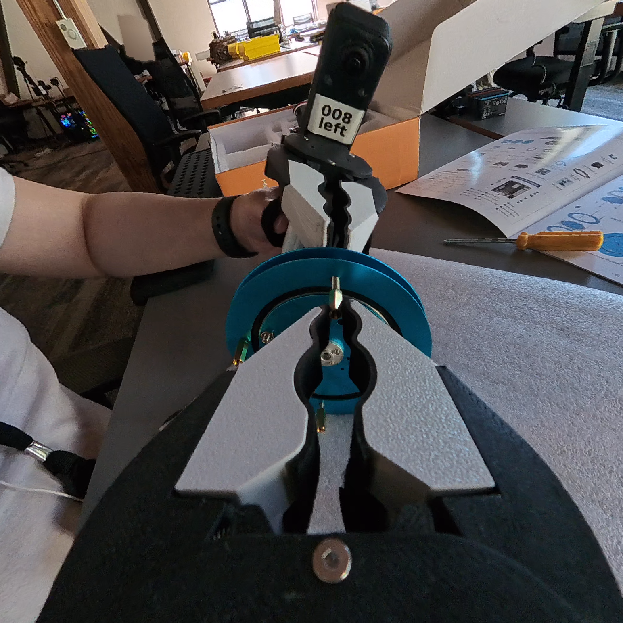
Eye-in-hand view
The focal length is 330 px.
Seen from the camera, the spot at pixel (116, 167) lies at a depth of 442.7 centimeters.
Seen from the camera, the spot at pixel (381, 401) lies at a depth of 8.1 centimeters.
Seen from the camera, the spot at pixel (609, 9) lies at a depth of 134.9 centimeters.
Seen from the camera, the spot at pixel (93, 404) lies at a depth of 34.5 centimeters.
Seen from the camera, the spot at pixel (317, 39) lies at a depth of 404.9 centimeters.
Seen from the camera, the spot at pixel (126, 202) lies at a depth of 39.0 centimeters.
